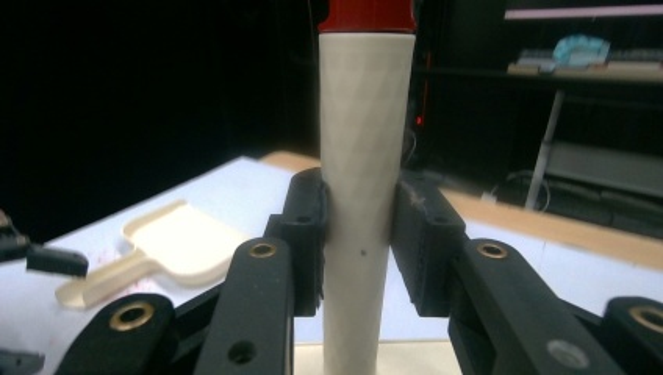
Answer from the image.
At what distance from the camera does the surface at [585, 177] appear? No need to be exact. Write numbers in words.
One hundred forty-five centimetres.
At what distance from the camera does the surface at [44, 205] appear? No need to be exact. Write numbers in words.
Ninety-one centimetres.
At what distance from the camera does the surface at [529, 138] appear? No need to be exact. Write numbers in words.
One hundred fifty-five centimetres.
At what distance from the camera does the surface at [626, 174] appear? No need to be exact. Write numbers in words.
One hundred thirty-seven centimetres.
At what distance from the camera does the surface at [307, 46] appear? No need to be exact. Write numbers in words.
One hundred fifty centimetres.
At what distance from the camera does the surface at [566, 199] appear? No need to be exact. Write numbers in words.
One hundred sixty-seven centimetres.
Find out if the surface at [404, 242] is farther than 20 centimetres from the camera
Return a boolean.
False
